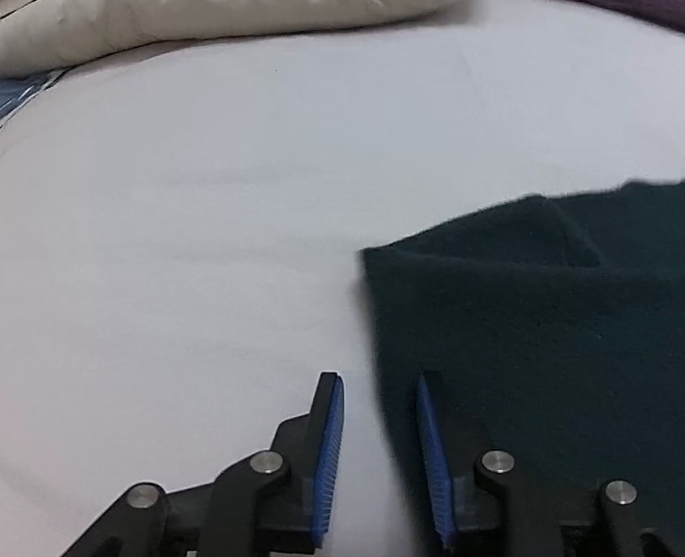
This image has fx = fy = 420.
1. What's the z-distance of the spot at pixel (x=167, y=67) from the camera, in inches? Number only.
14.5
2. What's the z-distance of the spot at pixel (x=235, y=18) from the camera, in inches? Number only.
14.9
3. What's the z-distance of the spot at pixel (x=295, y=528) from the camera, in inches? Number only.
2.6
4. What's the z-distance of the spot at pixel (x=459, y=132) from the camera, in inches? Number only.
9.1
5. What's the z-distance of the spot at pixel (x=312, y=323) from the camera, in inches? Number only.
6.1
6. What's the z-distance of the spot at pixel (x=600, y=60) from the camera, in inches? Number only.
12.2
